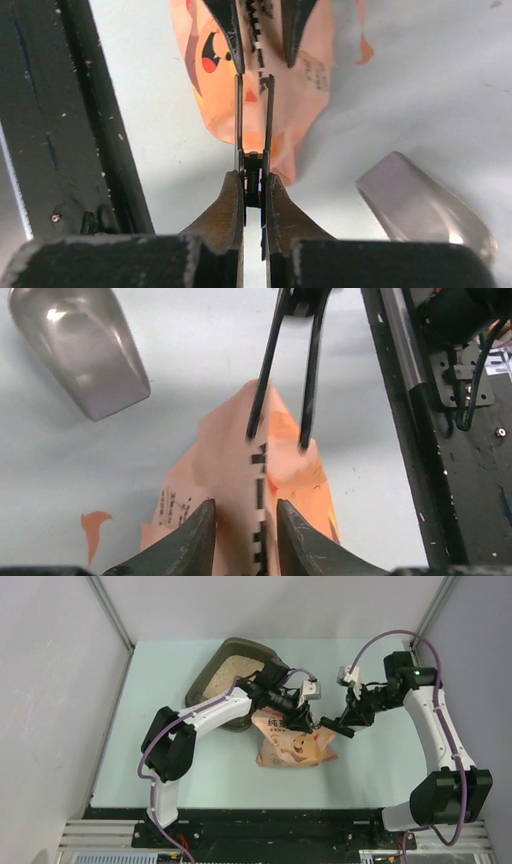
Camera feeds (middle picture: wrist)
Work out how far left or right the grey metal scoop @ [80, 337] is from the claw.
left: 15.0 centimeters
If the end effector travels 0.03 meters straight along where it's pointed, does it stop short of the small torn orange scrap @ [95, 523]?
yes
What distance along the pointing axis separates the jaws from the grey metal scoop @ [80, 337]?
19.7 centimeters
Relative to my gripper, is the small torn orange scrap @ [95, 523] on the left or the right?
left
